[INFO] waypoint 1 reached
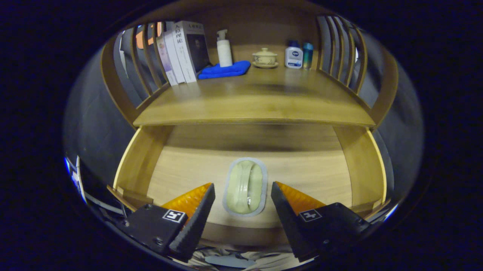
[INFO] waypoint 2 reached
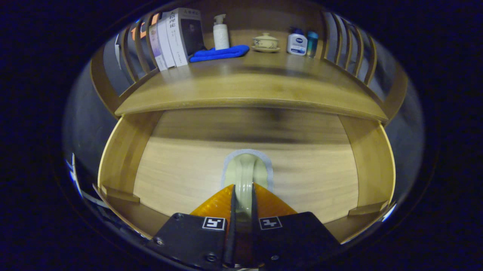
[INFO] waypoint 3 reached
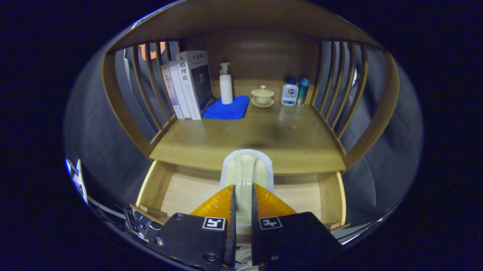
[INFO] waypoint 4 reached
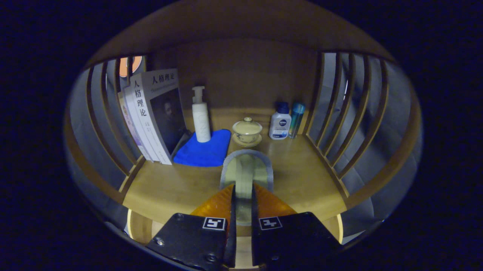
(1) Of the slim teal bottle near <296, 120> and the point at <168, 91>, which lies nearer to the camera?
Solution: Closer: the point at <168, 91>
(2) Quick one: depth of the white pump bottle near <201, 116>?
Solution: Its depth is about 31.8 cm.
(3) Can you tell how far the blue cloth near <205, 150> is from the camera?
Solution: 30.2 cm from the camera.
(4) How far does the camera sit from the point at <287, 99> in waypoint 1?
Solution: Depth: 19.1 cm.
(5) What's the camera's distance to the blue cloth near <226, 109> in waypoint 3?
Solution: 39.3 cm.
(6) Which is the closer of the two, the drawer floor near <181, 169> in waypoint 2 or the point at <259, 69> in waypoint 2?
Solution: The point at <259, 69> in waypoint 2 is closest.
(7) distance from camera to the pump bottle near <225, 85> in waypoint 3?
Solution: 39.6 cm or so.
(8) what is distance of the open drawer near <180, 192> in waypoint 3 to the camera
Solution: 30.0 cm or so.
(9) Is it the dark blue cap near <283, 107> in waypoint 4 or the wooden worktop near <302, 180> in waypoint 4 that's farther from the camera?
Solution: That's the dark blue cap.
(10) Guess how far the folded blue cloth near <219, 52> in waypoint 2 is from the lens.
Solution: Approximately 21.8 cm.
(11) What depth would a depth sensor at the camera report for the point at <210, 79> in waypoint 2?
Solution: About 15.1 cm.
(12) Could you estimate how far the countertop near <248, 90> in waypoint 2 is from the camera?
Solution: I'd estimate 12.4 cm.
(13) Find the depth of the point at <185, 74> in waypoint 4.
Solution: 27.6 cm.
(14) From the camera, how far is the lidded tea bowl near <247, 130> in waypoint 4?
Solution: About 31.9 cm from the camera.
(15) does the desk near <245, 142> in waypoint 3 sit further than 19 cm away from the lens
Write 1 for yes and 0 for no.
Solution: 1
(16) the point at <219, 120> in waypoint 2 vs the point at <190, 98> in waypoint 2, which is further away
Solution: The point at <219, 120> in waypoint 2 is further away.
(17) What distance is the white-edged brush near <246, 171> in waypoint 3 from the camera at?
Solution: The white-edged brush near <246, 171> in waypoint 3 sits about 14.2 cm away.
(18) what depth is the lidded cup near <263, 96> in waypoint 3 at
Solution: Around 38.5 cm.
